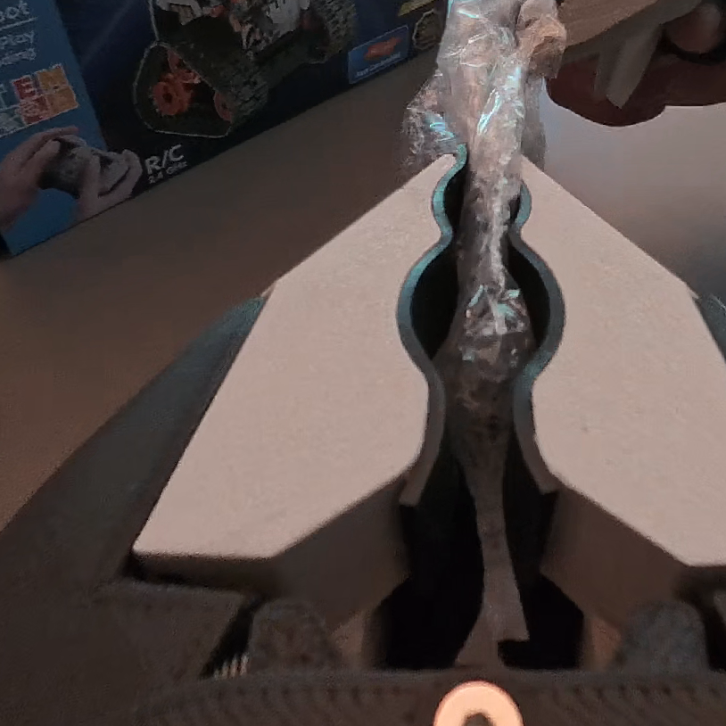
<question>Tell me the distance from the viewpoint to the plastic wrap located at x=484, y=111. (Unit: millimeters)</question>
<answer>128 mm</answer>
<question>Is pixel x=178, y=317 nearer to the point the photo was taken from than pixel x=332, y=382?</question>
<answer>no</answer>
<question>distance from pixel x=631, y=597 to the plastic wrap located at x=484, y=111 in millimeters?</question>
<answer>92 mm</answer>
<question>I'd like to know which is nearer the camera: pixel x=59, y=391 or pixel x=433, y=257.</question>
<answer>pixel x=433, y=257</answer>
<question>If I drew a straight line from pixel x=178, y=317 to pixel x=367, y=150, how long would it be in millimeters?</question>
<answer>152 mm</answer>
